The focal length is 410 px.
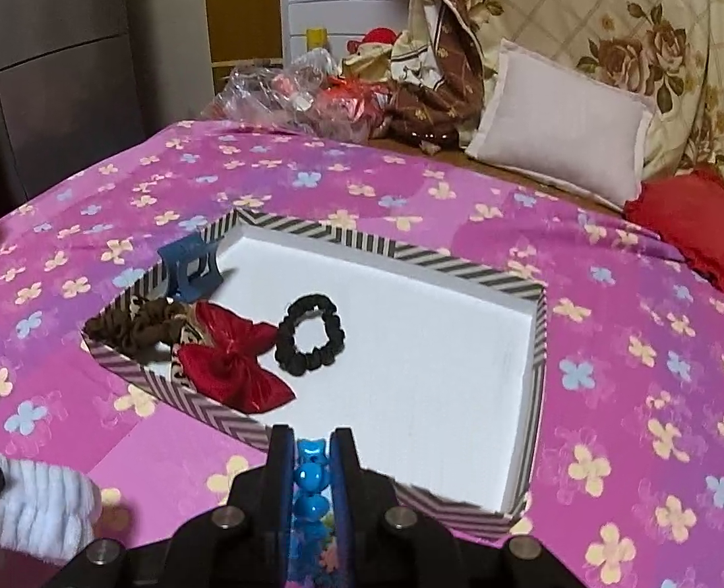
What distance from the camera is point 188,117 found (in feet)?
5.010

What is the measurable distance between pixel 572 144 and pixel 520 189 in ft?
0.890

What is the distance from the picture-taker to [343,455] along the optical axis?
0.102 metres

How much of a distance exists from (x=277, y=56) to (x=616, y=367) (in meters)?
1.334

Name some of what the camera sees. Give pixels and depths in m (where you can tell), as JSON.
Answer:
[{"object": "blue bead bracelet", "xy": [312, 479]}, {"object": "striped box", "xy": [538, 339], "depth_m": 0.299}, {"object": "black scrunchie", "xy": [312, 332], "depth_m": 0.325}, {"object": "brown scrunchie", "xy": [134, 325], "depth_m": 0.270}, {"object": "red bow", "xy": [237, 366], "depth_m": 0.265}, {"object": "white fluffy scrunchie", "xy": [29, 509], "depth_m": 0.114}]

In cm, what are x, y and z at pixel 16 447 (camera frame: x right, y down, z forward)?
(-25.6, 11.1, 20.3)

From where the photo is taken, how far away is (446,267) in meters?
0.372

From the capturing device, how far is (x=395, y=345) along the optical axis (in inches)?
12.55

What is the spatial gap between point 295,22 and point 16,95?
917 mm

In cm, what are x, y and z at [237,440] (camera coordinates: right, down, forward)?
(-8.0, 9.5, 24.1)

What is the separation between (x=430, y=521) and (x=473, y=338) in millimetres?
268

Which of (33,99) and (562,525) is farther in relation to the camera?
(33,99)

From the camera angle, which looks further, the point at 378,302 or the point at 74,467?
the point at 378,302

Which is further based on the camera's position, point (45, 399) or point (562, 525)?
point (45, 399)

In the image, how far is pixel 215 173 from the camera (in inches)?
24.79

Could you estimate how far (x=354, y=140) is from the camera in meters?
0.847

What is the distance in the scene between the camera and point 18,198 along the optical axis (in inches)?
36.77

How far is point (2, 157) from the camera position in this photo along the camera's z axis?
85.3 cm
